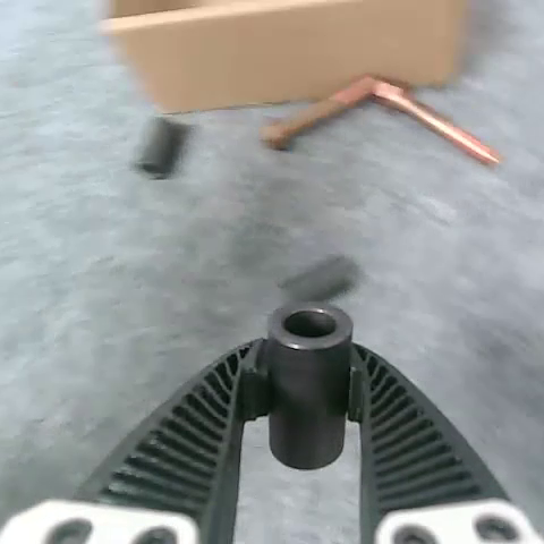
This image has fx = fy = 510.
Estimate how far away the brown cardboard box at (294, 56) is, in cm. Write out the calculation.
Actual size ≈ 18.3 cm
Edge pixels: (122, 56), (458, 56)
Size in the image = 458 - 122 = 336 px
Distance = focal length * actual size / size in the image = 510 * 18.3 / 336 = 27.8 cm
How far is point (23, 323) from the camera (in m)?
0.29
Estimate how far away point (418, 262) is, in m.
0.26
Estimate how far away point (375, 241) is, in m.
0.27
